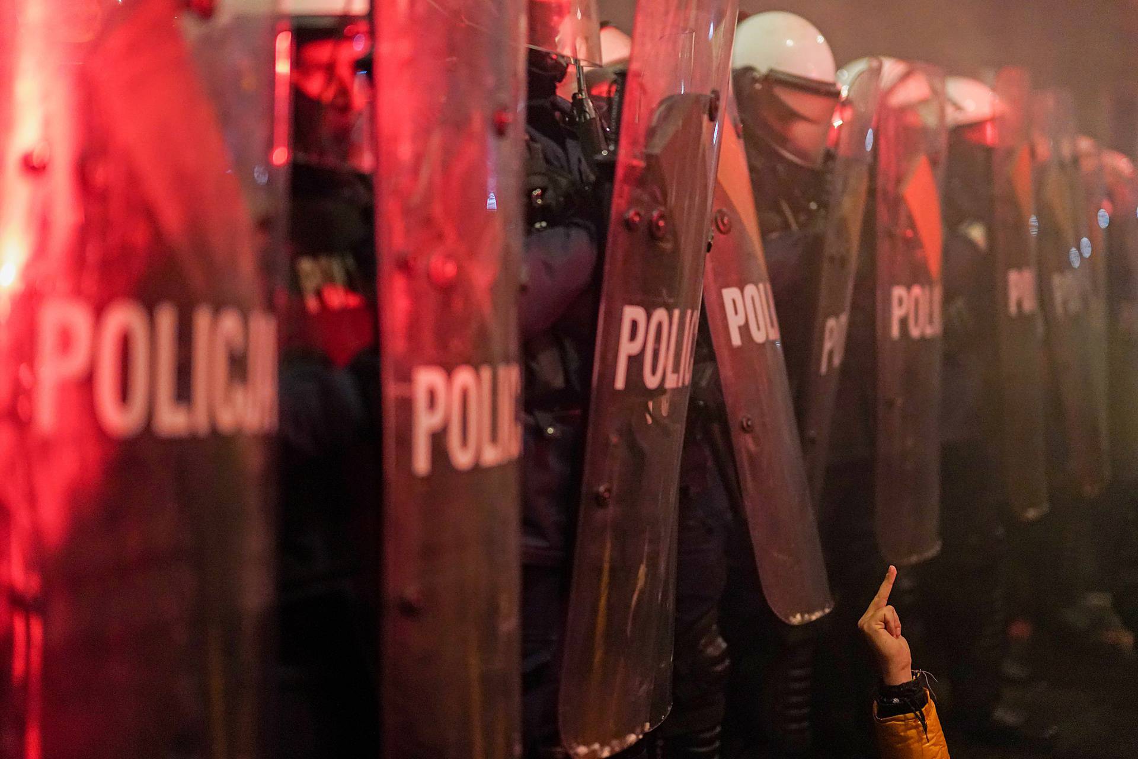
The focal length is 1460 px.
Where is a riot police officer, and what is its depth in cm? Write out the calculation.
Position in the image: (982, 408)
Edge pixels: (982, 736), (987, 85)
Span in the image = sqrt((987 - 982)^2 + (736 - 85)^2) = 651 px
True span ≈ 159.5 cm
Depth = focal length * true span / span in the image = 1460 * 159.5 / 651 = 357.7 cm
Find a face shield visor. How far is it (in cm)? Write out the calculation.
Position in the image: (333, 97)
Edge pixels: (332, 28), (336, 168)
Span in the image = sqrt((336 - 332)^2 + (168 - 28)^2) = 140 px
True span ≈ 19.9 cm
Depth = focal length * true span / span in the image = 1460 * 19.9 / 140 = 207.5 cm
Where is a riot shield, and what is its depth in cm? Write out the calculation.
Position in the image: (763, 399)
Edge pixels: (726, 131), (799, 622)
Span in the image = sqrt((799 - 726)^2 + (622 - 131)^2) = 496 px
True span ≈ 94.2 cm
Depth = focal length * true span / span in the image = 1460 * 94.2 / 496 = 277.3 cm
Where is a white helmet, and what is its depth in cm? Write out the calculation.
Position in the image: (786, 83)
Edge pixels: (766, 13), (809, 165)
Span in the image = sqrt((809 - 766)^2 + (165 - 13)^2) = 158 px
True span ≈ 34.1 cm
Depth = focal length * true span / span in the image = 1460 * 34.1 / 158 = 315.1 cm
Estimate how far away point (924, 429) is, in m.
3.222
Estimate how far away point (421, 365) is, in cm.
202.7
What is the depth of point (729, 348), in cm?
271.7
